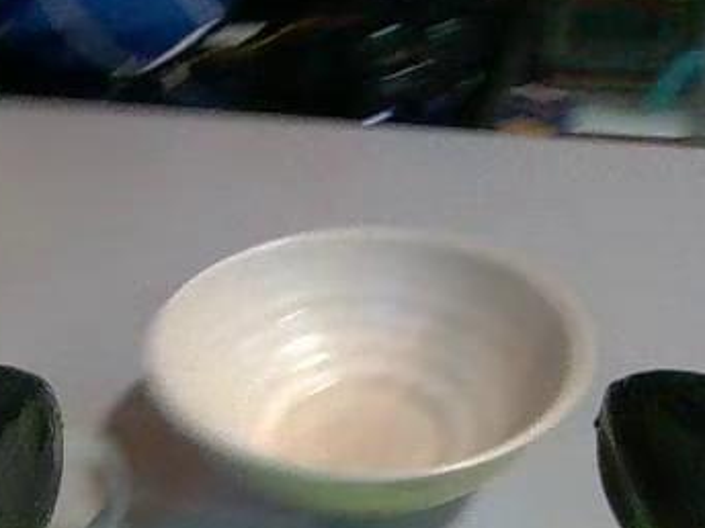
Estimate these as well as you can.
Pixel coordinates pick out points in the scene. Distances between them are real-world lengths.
The direct distance between the spot at pixel (162, 383) and the spot at pixel (429, 91) works out to 596 millimetres.
The estimated depth of the spot at pixel (558, 336) from the camera is 301 millimetres.
The estimated depth of the spot at pixel (404, 350) from the camera is 355 millimetres.
Taking depth into account, the spot at pixel (558, 336) and the spot at pixel (404, 350) are 74 millimetres apart.
Of the spot at pixel (517, 48) and the spot at pixel (162, 383), the one nearer the lens is the spot at pixel (162, 383).
The spot at pixel (333, 381) sits 351 millimetres from the camera.
The real-world distance between the spot at pixel (333, 381) and the spot at pixel (52, 500) is approximately 258 millimetres.
